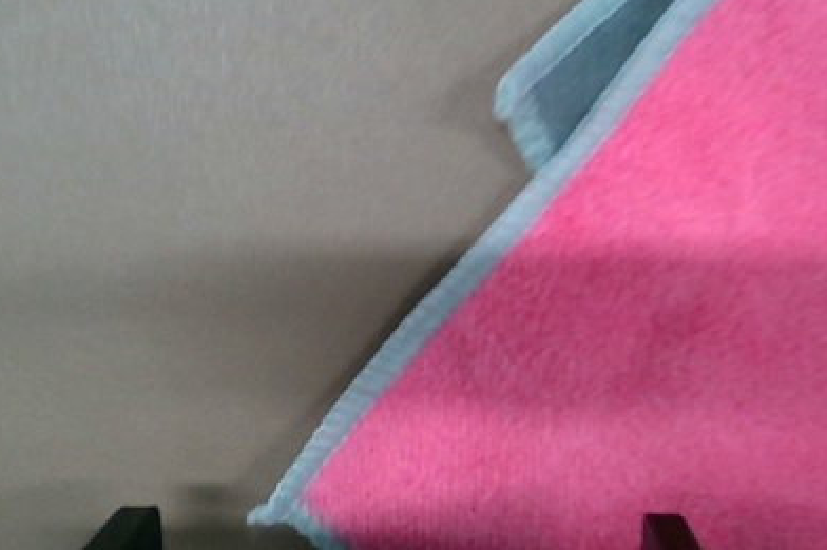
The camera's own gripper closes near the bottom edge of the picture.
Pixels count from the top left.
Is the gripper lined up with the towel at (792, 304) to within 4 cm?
No
